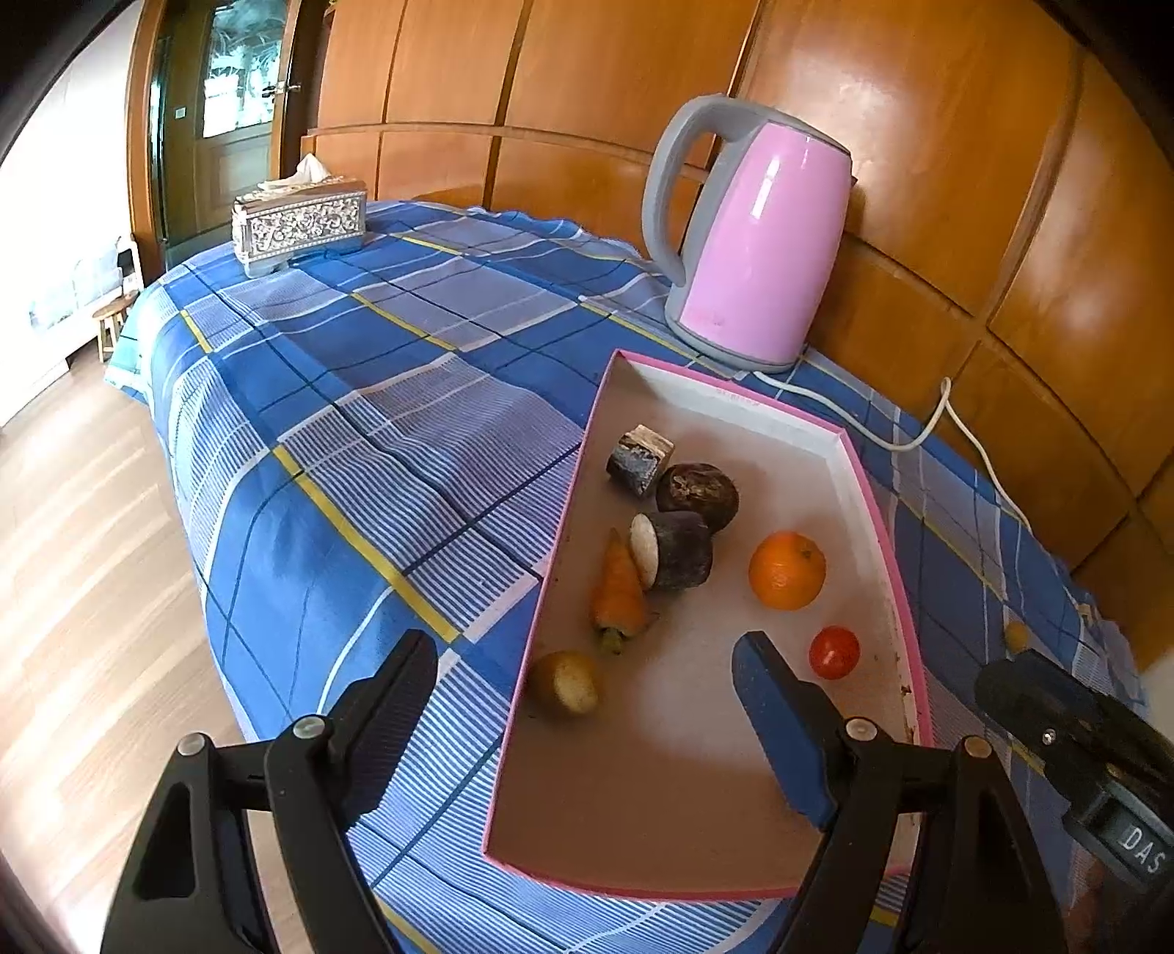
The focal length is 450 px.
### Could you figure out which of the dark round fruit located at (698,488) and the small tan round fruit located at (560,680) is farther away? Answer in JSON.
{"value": "dark round fruit"}

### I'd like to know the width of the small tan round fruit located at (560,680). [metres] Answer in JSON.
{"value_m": 0.025}

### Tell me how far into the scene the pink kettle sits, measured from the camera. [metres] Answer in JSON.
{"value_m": 0.326}

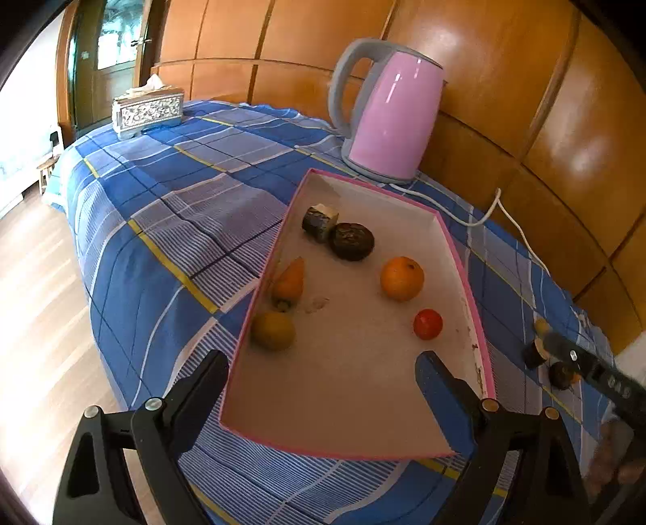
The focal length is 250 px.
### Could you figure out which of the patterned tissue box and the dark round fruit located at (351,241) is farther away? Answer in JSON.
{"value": "patterned tissue box"}

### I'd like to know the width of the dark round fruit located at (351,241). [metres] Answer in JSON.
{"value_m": 0.045}

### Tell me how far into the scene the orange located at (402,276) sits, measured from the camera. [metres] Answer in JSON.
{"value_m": 0.196}

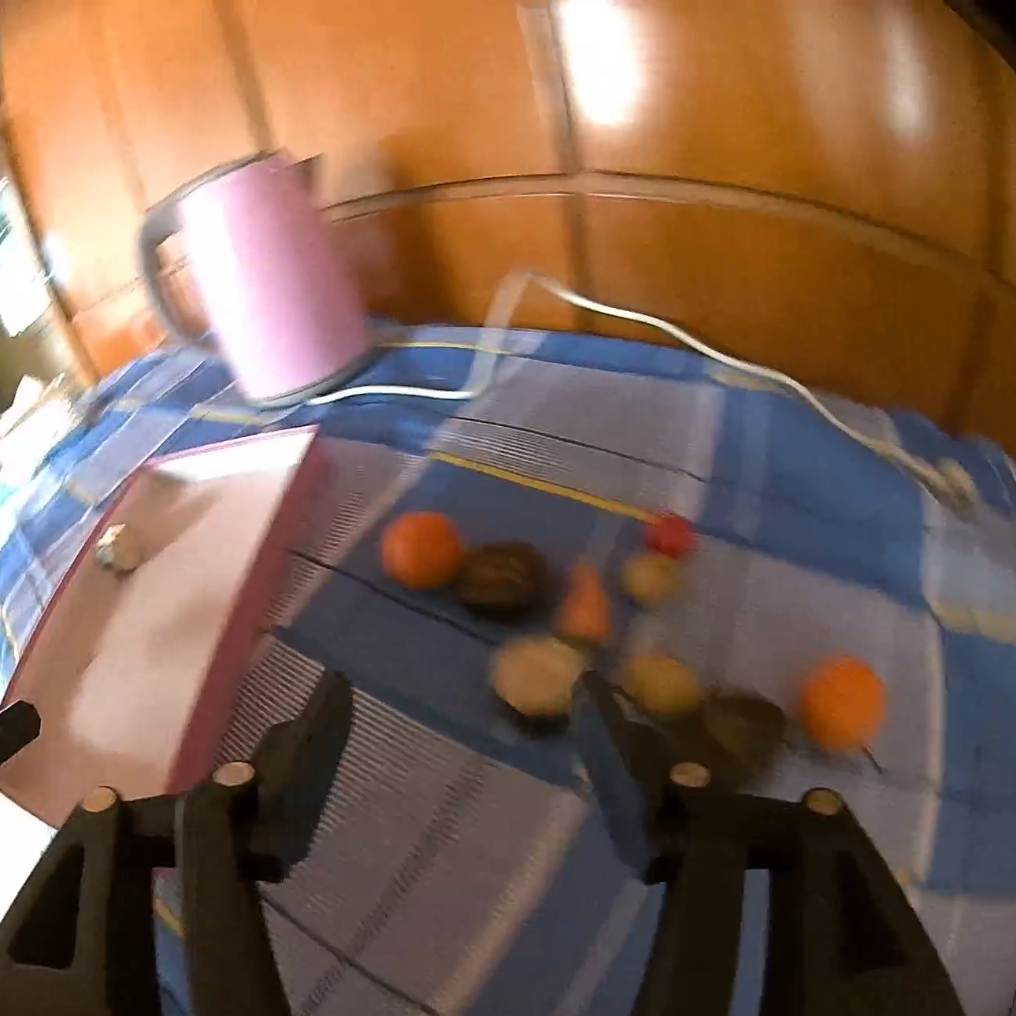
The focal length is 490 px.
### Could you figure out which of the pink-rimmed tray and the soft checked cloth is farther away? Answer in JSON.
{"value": "pink-rimmed tray"}

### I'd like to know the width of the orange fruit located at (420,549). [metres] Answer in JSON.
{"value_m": 0.041}

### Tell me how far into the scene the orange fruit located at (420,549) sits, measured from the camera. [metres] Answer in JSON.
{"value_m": 0.233}

